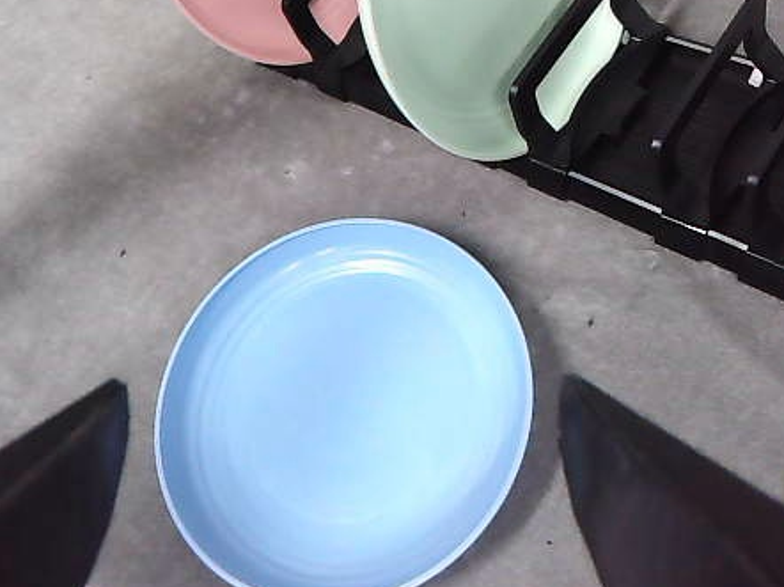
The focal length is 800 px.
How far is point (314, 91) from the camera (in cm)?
55.2
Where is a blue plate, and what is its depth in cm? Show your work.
Location: (344, 405)
Edge pixels: (201, 557), (487, 271)
Size in pixels = sqrt((487 - 201)^2 + (557 - 271)^2) = 404 px
Actual size ≈ 19.5 cm
Depth = focal length * actual size / size in pixels = 800 * 19.5 / 404 = 38.6 cm
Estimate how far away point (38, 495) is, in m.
0.093
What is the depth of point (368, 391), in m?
0.416
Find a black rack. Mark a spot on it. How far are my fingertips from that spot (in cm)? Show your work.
Where the fingertips would meet: pixel (346, 404), depth ≈ 12.3 cm
Black rack: pixel (719, 135), depth ≈ 41.3 cm
Forward = object depth - fingertip depth = 41.3 - 12.3 = 29.0 cm
Right of the fingertips ≈ 19.3 cm
Down from the fingertips ≈ -6.9 cm
Straight-line distance = sqrt(forward^2 + right^2 + down^2) = sqrt(29.0^2 + 19.3^2 + (-6.9)^2) = 35.5 cm
